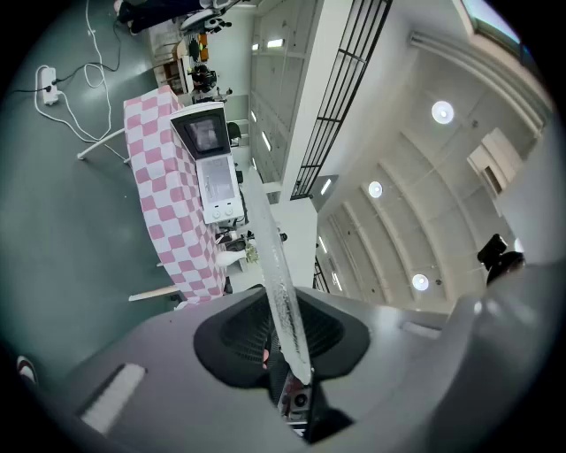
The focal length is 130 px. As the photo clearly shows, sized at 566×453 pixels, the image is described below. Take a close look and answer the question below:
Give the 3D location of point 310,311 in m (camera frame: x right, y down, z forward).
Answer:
(0.021, 0.058, 0.079)

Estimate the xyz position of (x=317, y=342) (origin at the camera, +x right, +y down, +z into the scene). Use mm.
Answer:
(25, 78, 70)

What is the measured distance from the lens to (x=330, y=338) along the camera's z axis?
61mm

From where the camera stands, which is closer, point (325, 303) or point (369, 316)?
point (369, 316)

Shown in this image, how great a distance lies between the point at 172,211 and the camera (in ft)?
2.009

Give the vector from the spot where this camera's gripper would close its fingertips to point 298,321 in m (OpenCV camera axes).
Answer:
(0.006, 0.019, -0.023)

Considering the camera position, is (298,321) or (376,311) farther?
(298,321)

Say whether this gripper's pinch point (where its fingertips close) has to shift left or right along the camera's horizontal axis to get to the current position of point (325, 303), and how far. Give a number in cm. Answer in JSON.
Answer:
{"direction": "right", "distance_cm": 2.2}

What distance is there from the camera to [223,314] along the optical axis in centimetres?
6.6

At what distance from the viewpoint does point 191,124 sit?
535mm

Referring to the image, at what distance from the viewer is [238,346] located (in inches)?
2.51

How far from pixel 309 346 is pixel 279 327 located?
0.090 ft

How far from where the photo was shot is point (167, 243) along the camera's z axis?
2.137 ft

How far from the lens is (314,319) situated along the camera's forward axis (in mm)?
75

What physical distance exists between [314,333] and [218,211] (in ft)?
3.219

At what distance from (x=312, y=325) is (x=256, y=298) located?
4.3 centimetres

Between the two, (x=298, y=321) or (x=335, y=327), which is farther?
(x=298, y=321)

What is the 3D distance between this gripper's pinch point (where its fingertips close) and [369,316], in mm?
67

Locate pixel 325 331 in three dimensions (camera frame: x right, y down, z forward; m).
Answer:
(0.027, 0.064, 0.066)

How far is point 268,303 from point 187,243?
800 millimetres

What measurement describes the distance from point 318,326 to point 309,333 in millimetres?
17

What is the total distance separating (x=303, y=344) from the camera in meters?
0.081

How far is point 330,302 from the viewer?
0.258 ft

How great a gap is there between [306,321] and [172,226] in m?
0.835
